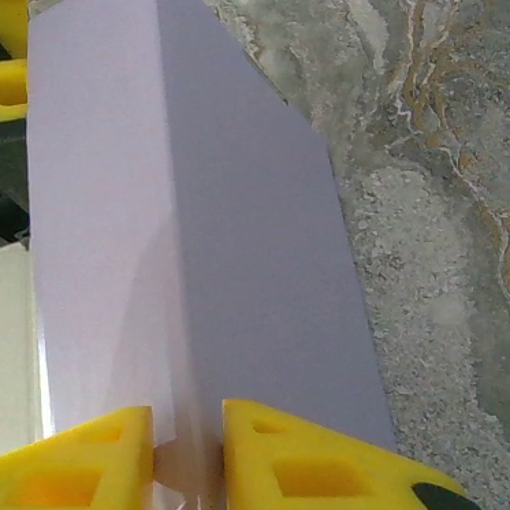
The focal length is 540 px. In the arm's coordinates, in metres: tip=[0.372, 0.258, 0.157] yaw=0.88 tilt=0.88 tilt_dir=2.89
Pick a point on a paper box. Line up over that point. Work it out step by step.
Paper box: pixel (197, 285)
Where the gripper would land: (188, 429)
Error right in the image ≈ 0.000 m
Error up in the image ≈ 0.026 m
Image right, in the arm's axes = (cos(yaw), sin(yaw)) = (cos(0.88), sin(0.88)) = (0.637, 0.771)
Image up, in the arm's axes = (-sin(yaw), cos(yaw)) = (-0.771, 0.637)
Move = error right · image right + error up · image up = 0.000 · (0.637, 0.771) + 0.026 · (-0.771, 0.637) = (-0.020, 0.017) m
New position = tip + move = (0.372, 0.258) + (-0.020, 0.017) = (0.352, 0.275) m
Length of the move = √((-0.020)² + 0.017²) = 0.026 m
Lined up before moving (within 0.02 m)? 0.026 ≥ 0.02, so no
